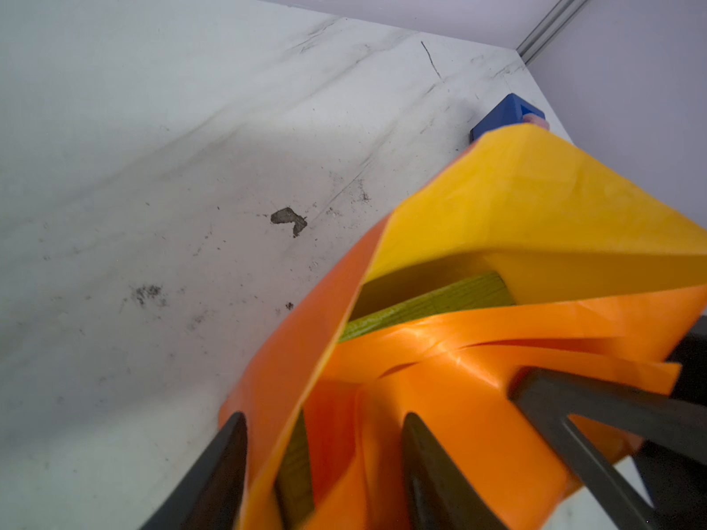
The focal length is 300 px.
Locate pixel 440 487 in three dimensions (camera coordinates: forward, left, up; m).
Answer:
(0.068, -0.019, -0.046)

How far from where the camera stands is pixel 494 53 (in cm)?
58.9

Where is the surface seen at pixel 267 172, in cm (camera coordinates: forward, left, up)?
(26.7, 8.0, 8.0)

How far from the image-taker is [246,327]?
0.212 m

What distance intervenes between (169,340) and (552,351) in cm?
21.0

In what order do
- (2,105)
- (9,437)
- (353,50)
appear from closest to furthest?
1. (9,437)
2. (2,105)
3. (353,50)

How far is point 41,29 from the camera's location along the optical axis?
216 mm

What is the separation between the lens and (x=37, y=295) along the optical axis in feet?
0.535

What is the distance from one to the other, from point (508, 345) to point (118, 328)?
0.217 metres

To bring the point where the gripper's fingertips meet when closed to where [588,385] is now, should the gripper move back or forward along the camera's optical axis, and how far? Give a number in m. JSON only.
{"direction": "forward", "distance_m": 0.018}

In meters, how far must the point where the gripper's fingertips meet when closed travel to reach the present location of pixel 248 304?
0.144

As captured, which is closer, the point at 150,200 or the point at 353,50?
the point at 150,200

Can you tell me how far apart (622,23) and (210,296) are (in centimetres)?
78.1

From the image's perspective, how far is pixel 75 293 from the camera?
172 mm

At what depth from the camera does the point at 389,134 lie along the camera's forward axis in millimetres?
361

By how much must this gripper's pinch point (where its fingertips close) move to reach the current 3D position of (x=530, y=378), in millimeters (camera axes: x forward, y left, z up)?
(26, -76, 9)

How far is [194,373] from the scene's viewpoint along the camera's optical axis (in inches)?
7.41

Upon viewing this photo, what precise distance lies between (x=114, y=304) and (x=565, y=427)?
24.4 cm

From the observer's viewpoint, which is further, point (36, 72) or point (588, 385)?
point (36, 72)

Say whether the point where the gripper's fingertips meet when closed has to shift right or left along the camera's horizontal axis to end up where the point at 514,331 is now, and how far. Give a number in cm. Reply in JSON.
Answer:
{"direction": "right", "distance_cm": 6.8}

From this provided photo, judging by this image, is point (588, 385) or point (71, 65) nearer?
point (588, 385)

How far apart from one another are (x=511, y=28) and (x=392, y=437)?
0.747 metres

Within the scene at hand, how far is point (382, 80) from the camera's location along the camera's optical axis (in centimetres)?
39.4

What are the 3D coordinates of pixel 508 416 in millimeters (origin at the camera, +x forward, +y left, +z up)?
(124, -60, -56)

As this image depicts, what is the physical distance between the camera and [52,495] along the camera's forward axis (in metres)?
0.141

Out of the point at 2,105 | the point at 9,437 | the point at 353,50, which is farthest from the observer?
the point at 353,50

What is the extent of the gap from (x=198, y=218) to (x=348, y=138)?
7.25 inches
